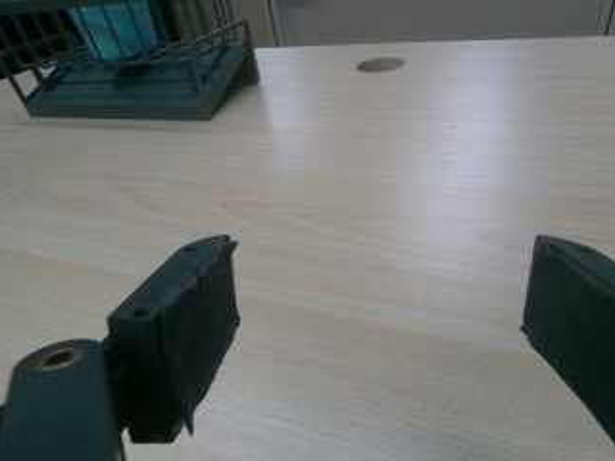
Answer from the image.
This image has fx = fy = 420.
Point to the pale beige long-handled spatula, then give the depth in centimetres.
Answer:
I can't spot any pale beige long-handled spatula.
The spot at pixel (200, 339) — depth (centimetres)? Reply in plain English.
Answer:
7.8 centimetres or so.
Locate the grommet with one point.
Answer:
(379, 64)
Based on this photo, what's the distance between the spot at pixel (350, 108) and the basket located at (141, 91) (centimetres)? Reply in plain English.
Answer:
About 20.0 centimetres apart.
